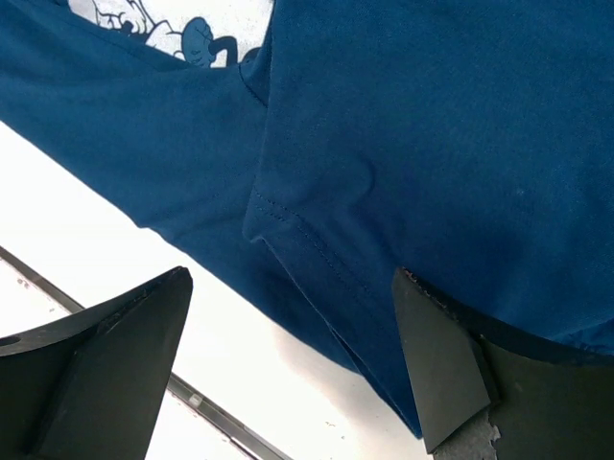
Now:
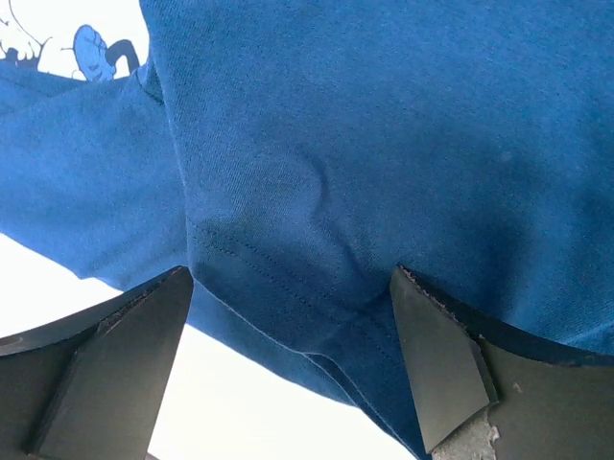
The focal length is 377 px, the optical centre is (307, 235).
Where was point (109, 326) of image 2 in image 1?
on the gripper
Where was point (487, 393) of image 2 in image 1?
on the gripper
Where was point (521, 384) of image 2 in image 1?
on the gripper
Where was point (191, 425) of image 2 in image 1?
[215, 334]
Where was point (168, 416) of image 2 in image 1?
[195, 324]
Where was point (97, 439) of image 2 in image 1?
on the gripper
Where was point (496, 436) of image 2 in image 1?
on the gripper
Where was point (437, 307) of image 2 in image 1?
on the gripper
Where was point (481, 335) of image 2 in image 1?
on the gripper
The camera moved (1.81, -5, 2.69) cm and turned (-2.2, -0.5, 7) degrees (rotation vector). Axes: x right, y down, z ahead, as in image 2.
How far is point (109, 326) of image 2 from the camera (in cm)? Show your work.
Same point in image 1: it moves with the camera, so can't triangulate
Depth ≈ 8.9 cm
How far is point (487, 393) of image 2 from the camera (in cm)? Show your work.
Same point in image 1: it moves with the camera, so can't triangulate
Depth ≈ 7.3 cm
